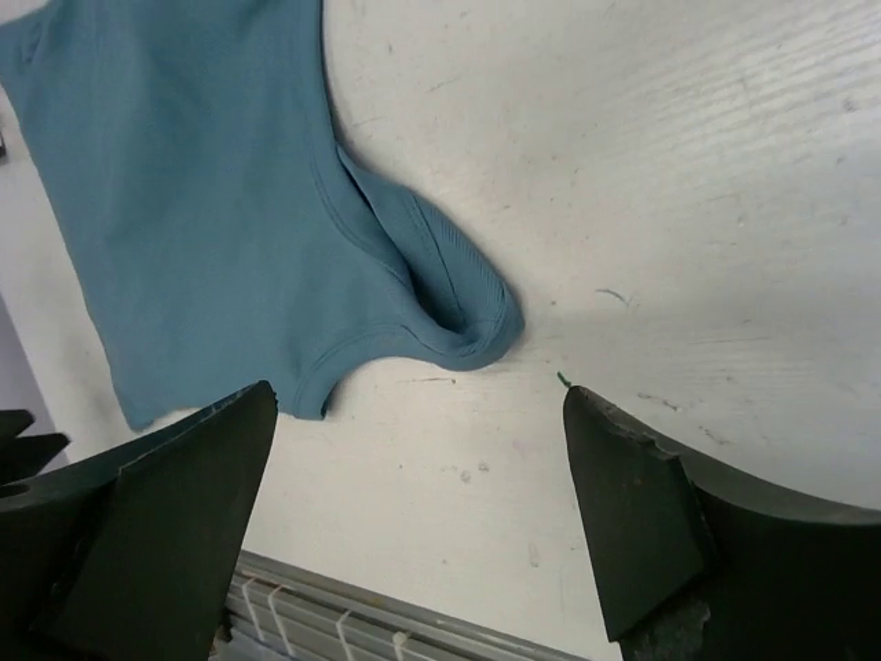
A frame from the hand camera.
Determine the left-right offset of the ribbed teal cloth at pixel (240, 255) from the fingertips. 128 millimeters left
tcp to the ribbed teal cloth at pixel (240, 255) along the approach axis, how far 185 millimeters
